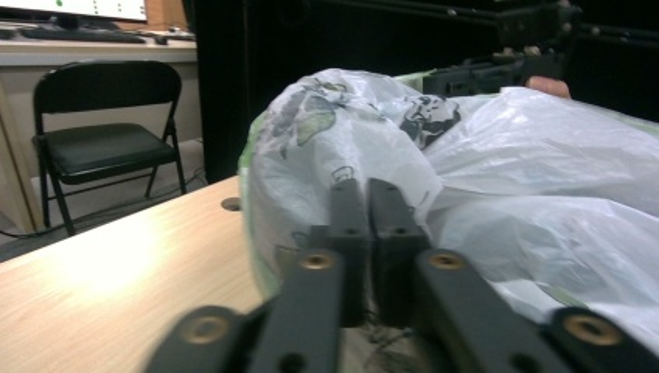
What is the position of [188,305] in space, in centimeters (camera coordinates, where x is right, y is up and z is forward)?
(-16.9, -14.5, 40.4)

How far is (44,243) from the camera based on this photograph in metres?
1.34

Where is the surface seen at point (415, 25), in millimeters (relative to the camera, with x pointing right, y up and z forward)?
(310, 572, 1196)

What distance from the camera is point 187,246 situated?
1.632 feet

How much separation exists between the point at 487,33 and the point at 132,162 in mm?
1298

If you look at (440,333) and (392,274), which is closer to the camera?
(440,333)

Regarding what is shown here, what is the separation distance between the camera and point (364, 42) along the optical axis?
1331 mm

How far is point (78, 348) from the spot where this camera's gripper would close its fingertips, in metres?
0.38

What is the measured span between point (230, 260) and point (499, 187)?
40.6 centimetres

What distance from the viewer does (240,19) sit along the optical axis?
1436 mm

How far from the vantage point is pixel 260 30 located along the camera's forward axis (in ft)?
4.94

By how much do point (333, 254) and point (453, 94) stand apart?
0.25m

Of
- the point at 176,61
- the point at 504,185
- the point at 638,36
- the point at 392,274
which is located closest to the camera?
the point at 392,274

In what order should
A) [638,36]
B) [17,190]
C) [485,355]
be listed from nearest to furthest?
[485,355]
[638,36]
[17,190]

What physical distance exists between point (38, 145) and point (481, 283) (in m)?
1.39

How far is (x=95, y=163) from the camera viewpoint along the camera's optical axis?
1.14 metres

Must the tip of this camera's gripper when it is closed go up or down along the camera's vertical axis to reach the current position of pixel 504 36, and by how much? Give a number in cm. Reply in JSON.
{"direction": "up", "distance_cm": 15.1}

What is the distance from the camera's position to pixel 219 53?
144.3 centimetres

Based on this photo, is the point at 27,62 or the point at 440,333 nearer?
the point at 440,333

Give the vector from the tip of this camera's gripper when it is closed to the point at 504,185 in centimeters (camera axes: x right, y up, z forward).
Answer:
(7.5, 0.7, 5.2)

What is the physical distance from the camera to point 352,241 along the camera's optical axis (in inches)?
3.23

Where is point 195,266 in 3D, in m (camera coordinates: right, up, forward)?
(-0.185, -0.112, 0.463)

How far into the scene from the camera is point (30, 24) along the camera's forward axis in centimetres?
140.8

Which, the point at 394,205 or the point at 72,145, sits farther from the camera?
the point at 72,145

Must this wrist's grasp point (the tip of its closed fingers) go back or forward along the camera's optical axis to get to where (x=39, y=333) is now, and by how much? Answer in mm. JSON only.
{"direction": "forward", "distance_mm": 234}

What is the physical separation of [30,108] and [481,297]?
1.65m

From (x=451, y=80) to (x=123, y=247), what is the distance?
47.5cm
